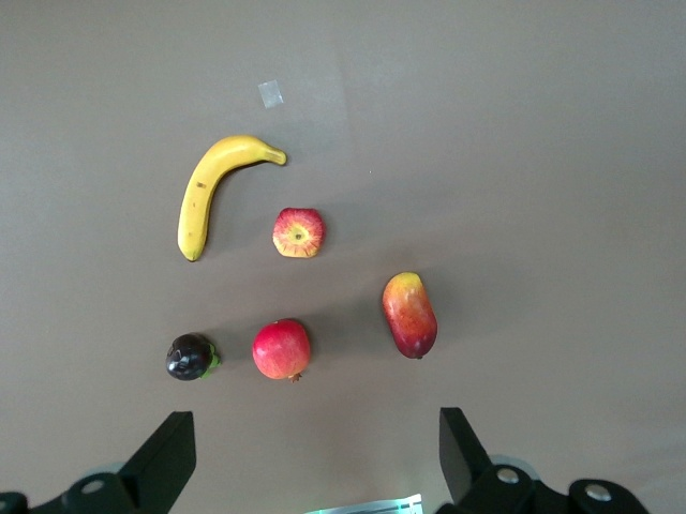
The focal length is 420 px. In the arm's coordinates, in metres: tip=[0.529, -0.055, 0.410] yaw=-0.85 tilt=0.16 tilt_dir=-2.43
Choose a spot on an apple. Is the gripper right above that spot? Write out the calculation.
Apple: pixel (298, 227)
Spot straight below the gripper: (338, 233)
Offset right in the picture ≈ -0.047 m
Offset up in the picture ≈ 0.019 m
Picture right, in the arm's axes = (cos(yaw), sin(yaw)) = (cos(-0.85), sin(-0.85)) = (0.660, -0.751)
Picture up, in the arm's axes = (-sin(yaw), cos(yaw)) = (0.751, 0.660)
Move = offset right × picture right + offset up × picture up = -0.047 × (0.660, -0.751) + 0.019 × (0.751, 0.660) = (-0.017, 0.048) m
Goal = tip + move = (0.529, -0.055) + (-0.017, 0.048) = (0.512, -0.007) m
Distance to move = √((-0.017)² + 0.048²) = 0.051 m
Lined up (within 0.02 m)? 0.051 ≥ 0.02, so no
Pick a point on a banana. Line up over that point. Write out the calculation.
Banana: pixel (232, 152)
Spot straight below the gripper: (338, 233)
Offset right in the picture ≈ -0.128 m
Offset up in the picture ≈ 0.110 m
Picture right, in the arm's axes = (cos(yaw), sin(yaw)) = (cos(-0.85), sin(-0.85)) = (0.660, -0.751)
Picture up, in the arm's axes = (-sin(yaw), cos(yaw)) = (0.751, 0.660)
Move = offset right × picture right + offset up × picture up = -0.128 × (0.660, -0.751) + 0.110 × (0.751, 0.660) = (-0.002, 0.169) m
Goal = tip + move = (0.529, -0.055) + (-0.002, 0.169) = (0.527, 0.114) m
Distance to move = √((-0.002)² + 0.169²) = 0.169 m
Lined up before the move (within 0.02 m)? 0.169 ≥ 0.02, so no
